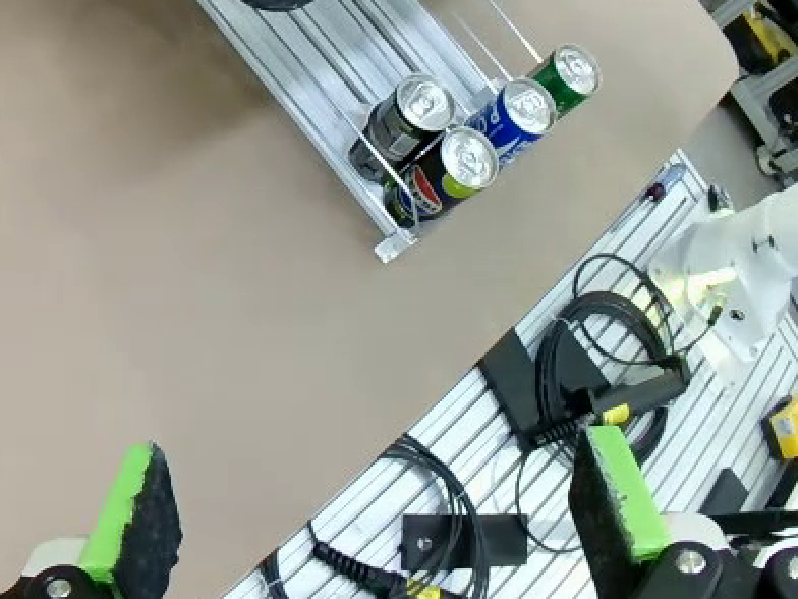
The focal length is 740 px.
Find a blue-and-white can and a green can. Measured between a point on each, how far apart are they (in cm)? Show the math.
Blue-and-white can: pixel (518, 117), depth ≈ 57.7 cm
Green can: pixel (573, 76), depth ≈ 61.1 cm
Difference across the image ≈ 7.6 cm
Depth difference = 61.1 − 57.7 = 3.4 cm
Distance = √(difference across the image² + depth difference²) = √(7.6² + 3.4²) = 8.3 cm
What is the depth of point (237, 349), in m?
0.590
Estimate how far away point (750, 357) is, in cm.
94.0
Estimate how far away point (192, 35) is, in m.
0.661
